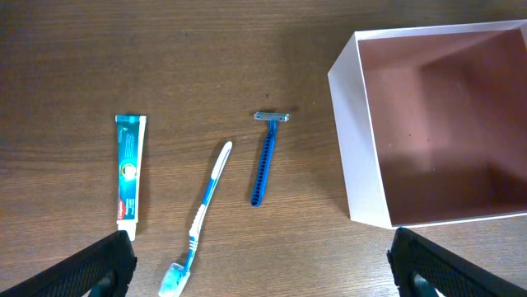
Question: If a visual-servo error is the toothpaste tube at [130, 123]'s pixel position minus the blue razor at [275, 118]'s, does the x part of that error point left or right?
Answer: Left.

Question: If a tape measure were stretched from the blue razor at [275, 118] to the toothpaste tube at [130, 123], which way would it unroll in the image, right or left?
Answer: Left.

